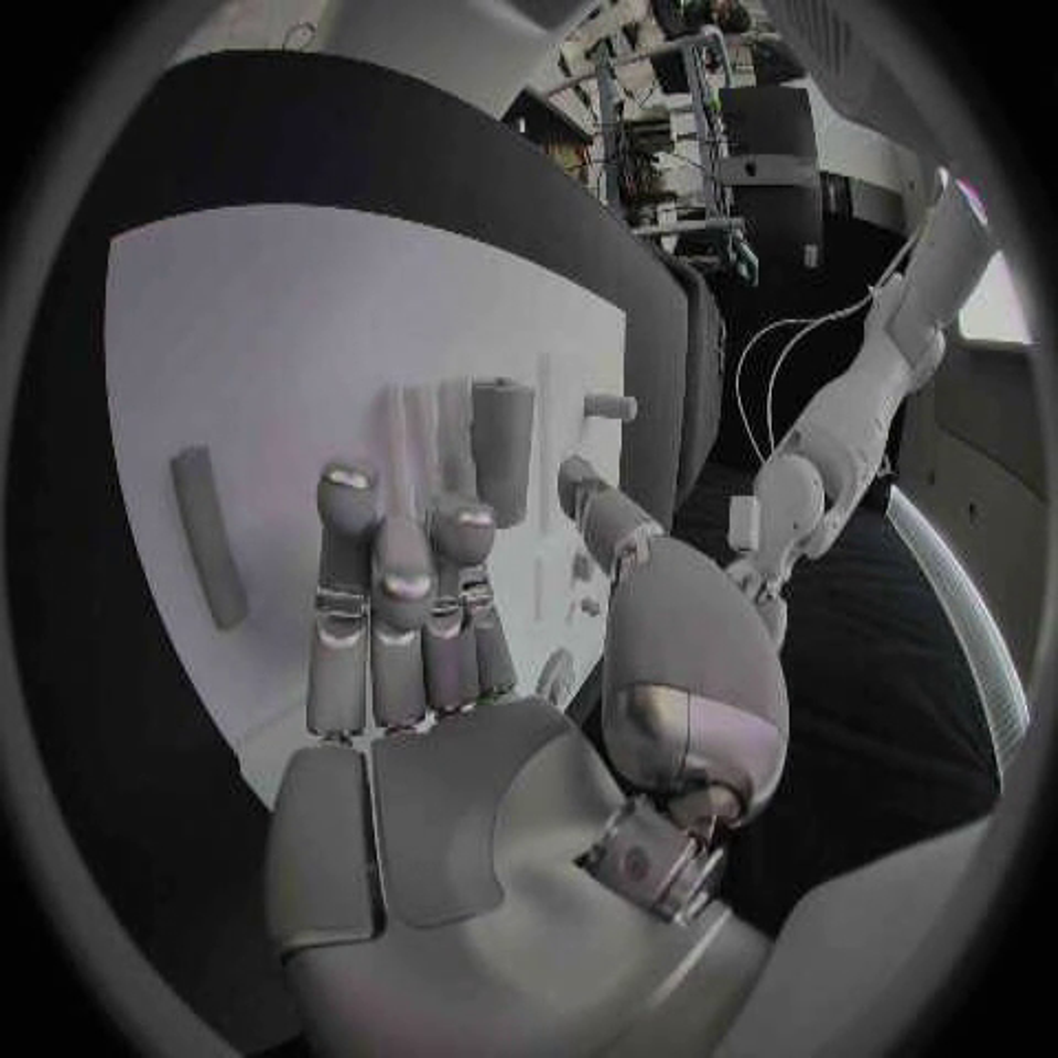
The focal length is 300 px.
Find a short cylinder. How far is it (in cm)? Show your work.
Location: (503, 448)
Edge pixels: (472, 454), (530, 454)
Apparent size = 530 − 472 = 58 px
Actual size ≈ 2.9 cm
Distance from the camera = focal length × actual size ÷ apparent size = 300 × 2.9 ÷ 58 = 15.0 cm
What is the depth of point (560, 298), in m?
0.189
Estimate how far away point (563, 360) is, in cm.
20.4
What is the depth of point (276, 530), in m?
0.091
